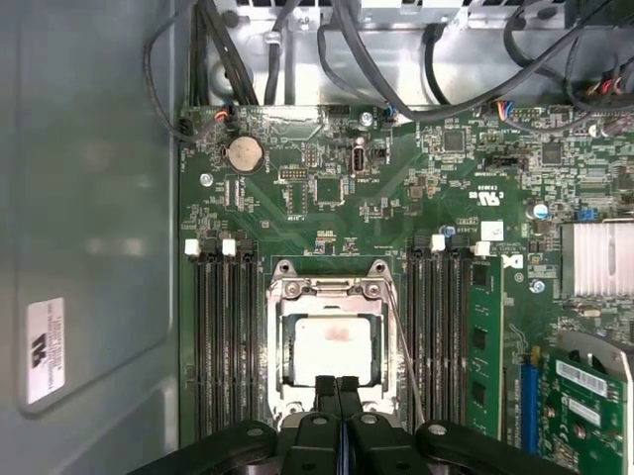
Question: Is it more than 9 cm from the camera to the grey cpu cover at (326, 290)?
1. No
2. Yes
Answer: 2

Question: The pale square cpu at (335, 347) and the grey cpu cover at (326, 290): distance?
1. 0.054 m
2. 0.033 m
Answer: 2

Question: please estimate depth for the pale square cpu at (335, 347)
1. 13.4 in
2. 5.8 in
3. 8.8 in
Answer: 3

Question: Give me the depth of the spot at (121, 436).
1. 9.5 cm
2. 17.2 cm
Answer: 2

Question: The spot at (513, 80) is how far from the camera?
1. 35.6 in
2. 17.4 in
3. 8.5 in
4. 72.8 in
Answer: 3

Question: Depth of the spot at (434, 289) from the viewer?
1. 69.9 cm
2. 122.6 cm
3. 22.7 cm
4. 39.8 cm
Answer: 3

